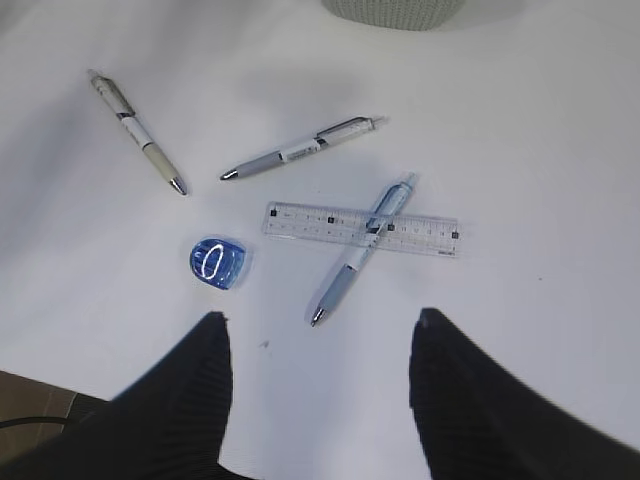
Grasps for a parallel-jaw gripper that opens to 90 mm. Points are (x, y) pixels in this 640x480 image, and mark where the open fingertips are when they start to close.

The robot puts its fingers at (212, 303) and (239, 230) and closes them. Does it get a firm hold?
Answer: Yes

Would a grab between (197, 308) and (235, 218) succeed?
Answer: Yes

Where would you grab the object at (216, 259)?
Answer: [[186, 247], [252, 278]]

